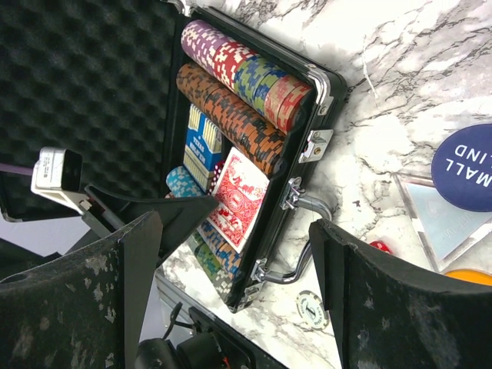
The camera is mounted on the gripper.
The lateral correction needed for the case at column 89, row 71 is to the left.
